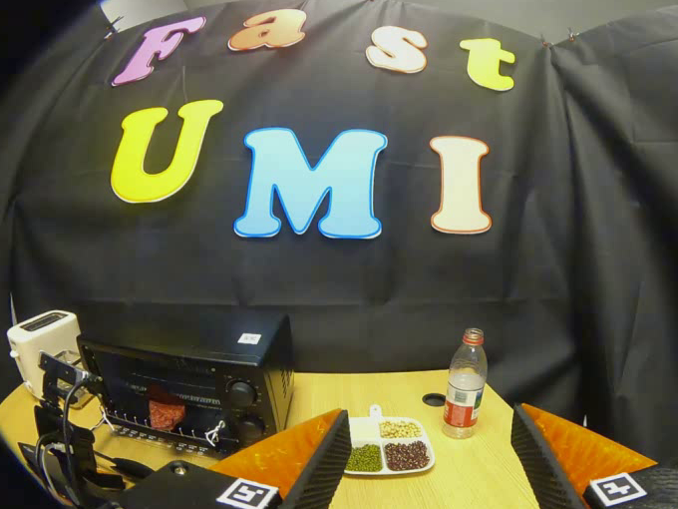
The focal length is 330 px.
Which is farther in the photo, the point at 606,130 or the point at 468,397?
the point at 606,130

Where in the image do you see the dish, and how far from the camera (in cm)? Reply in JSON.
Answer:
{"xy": [391, 445], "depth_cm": 36.8}

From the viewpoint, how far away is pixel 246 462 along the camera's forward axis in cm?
8.6

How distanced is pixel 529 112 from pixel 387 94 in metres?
0.420

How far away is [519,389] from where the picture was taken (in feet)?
2.127

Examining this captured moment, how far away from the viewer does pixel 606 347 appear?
1.699 feet

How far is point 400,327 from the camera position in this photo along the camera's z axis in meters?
0.692

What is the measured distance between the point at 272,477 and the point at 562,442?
103 millimetres

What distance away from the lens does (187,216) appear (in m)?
0.691

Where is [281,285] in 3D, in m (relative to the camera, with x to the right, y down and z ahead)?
(-0.127, 0.075, 0.692)

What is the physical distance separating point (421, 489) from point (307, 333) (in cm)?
44.9

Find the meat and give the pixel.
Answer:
(166, 411)

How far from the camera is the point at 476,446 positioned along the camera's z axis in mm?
358

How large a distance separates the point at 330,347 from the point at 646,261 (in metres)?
0.767

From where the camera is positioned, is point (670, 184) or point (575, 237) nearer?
point (670, 184)

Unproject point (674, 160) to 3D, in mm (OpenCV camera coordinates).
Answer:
(706, -278, 382)

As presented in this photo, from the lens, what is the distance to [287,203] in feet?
2.275

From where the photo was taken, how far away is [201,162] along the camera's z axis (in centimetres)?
69.1

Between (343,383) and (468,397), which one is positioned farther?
(343,383)
